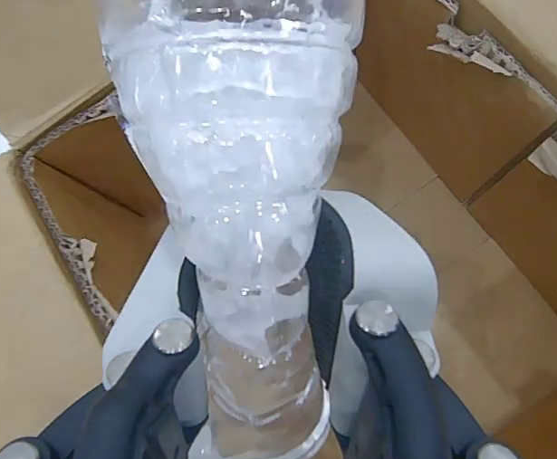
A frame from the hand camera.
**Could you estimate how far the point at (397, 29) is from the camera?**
around 26.5 cm

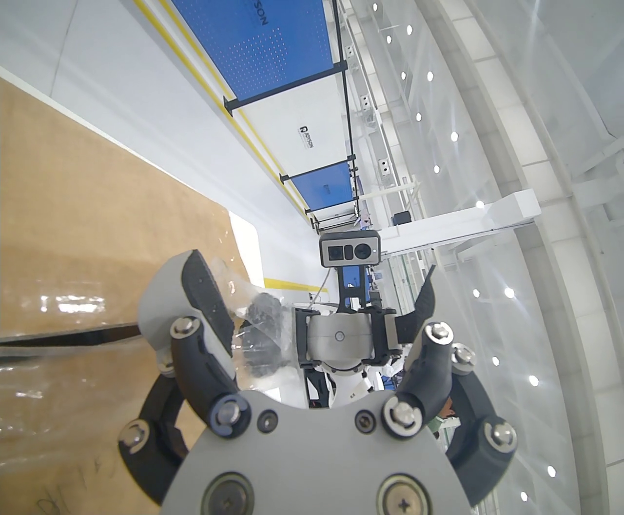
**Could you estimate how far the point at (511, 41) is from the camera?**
around 371.7 cm

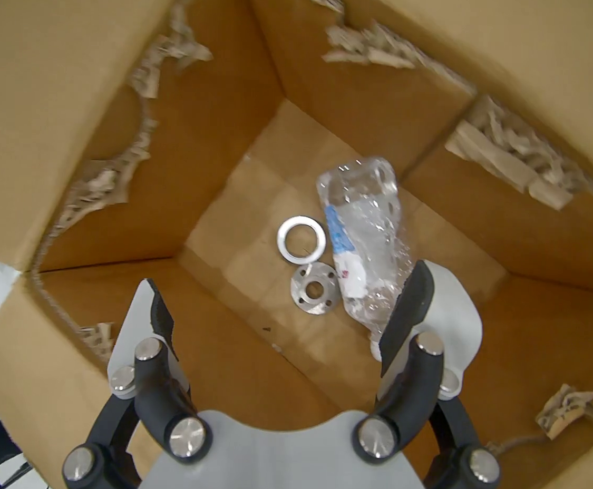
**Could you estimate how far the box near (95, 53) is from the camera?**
around 12.2 cm

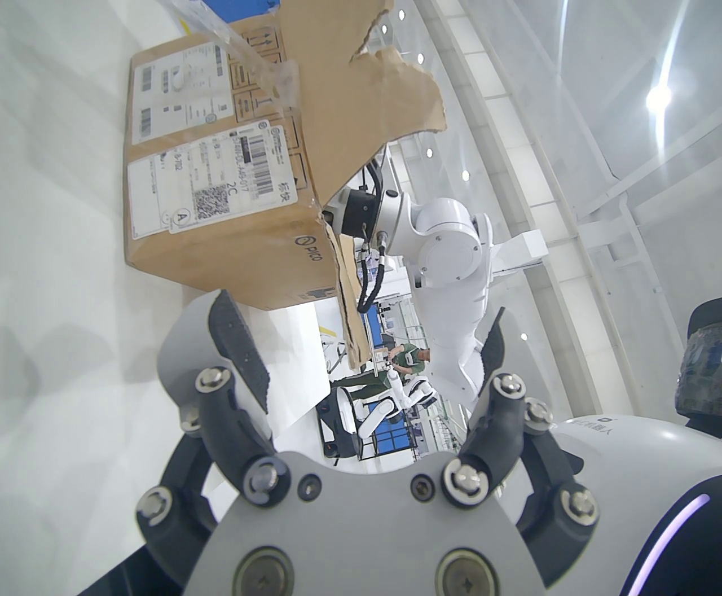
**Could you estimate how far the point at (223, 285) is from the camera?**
around 30.2 cm

